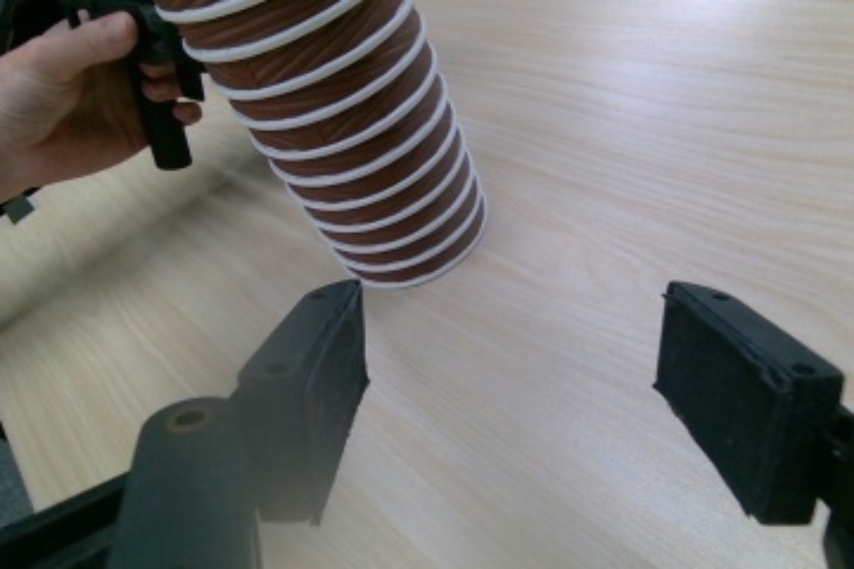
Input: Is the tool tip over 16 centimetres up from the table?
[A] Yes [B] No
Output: B
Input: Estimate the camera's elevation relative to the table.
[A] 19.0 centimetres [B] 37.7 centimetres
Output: A
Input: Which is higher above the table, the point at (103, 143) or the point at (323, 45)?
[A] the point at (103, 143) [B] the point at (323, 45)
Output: B
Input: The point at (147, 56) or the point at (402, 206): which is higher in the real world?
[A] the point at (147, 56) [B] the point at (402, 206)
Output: A
